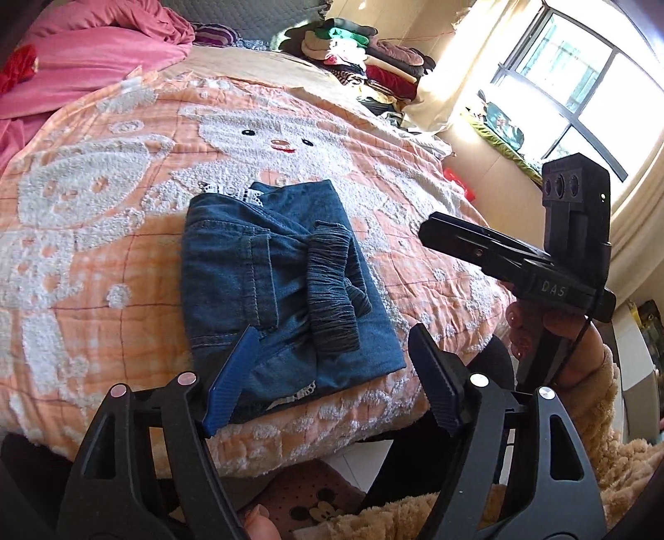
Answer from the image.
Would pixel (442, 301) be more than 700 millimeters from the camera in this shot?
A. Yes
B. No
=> B. No
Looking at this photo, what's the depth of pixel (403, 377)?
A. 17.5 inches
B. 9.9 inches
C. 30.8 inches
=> B. 9.9 inches
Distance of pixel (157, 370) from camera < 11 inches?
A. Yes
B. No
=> A. Yes
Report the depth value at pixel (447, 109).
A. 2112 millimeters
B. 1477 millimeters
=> B. 1477 millimeters
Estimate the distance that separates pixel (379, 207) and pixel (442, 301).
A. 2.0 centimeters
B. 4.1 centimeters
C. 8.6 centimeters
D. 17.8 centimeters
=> D. 17.8 centimeters
